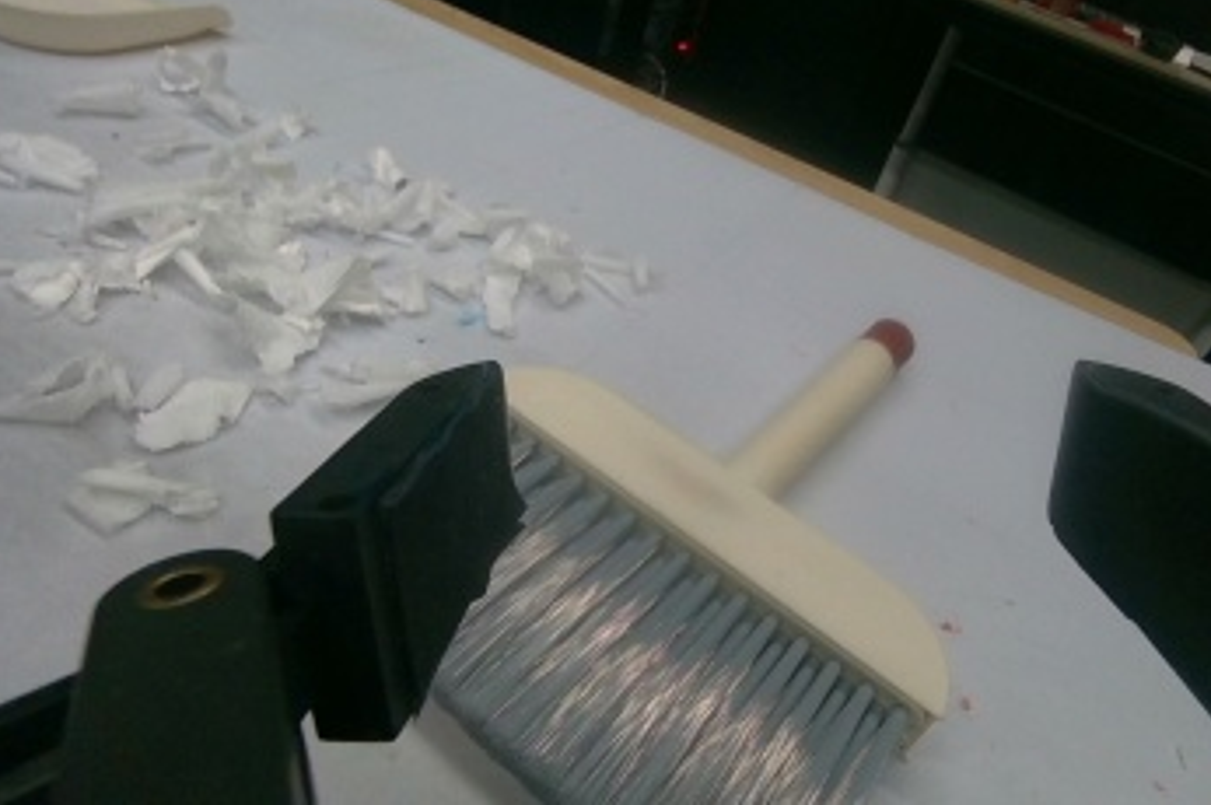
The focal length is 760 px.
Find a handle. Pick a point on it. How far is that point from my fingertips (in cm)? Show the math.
Where the fingertips would meet: pixel (783, 429), depth ≈ 11.2 cm
Handle: pixel (803, 428), depth ≈ 28.8 cm
Forward = object depth - fingertip depth = 28.8 - 11.2 = 17.6 cm
Right of the fingertips ≈ 2.1 cm
Down from the fingertips ≈ 1.0 cm
Total distance = sqrt(forward^2 + right^2 + down^2) = sqrt(17.6^2 + 2.1^2 + 1.0^2) = 17.8 cm
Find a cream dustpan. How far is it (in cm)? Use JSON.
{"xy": [110, 26], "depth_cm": 36.5}
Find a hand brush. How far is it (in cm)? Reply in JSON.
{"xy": [691, 663], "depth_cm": 19.8}
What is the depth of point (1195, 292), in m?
1.56
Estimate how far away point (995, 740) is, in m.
0.21
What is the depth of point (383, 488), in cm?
6.9
